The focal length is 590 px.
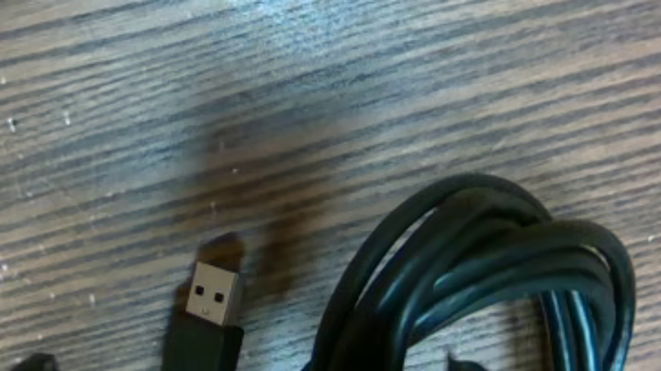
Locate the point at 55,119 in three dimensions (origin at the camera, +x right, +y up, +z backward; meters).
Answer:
(-0.062, 0.015, -0.128)

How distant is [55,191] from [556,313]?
0.12 m

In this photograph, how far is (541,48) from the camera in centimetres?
14.0

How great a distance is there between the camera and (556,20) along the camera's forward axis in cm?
13.9

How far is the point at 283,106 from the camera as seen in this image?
134 mm

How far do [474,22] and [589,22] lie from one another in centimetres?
2.6

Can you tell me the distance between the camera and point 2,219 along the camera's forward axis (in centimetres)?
12.9

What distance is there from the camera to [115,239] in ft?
0.44

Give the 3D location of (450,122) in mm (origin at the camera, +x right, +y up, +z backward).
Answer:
(27, 14, -139)

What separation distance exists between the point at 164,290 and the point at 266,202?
32mm

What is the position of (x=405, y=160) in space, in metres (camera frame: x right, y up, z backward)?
(0.017, 0.006, -0.139)

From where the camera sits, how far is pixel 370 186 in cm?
13.9

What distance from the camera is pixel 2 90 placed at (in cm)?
12.5

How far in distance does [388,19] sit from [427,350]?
0.08 meters

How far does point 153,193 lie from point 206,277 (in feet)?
0.07

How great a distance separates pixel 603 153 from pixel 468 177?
42 millimetres

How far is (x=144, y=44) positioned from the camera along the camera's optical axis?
0.420 ft

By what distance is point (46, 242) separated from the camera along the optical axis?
13.1 centimetres
